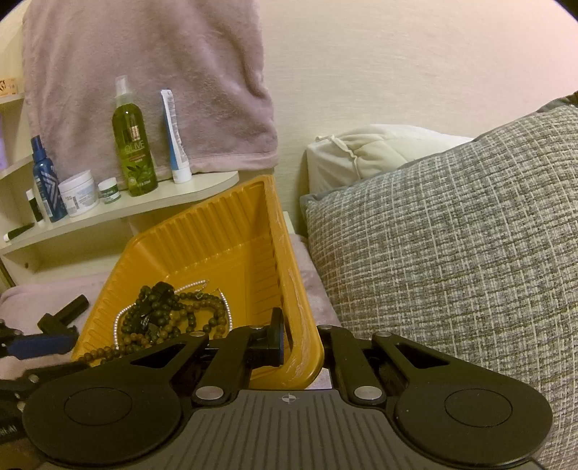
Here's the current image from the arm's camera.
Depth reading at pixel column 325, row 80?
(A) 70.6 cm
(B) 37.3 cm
(B)
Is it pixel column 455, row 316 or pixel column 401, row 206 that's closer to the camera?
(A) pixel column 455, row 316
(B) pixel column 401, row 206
(A)
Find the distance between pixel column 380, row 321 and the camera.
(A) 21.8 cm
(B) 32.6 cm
(A)
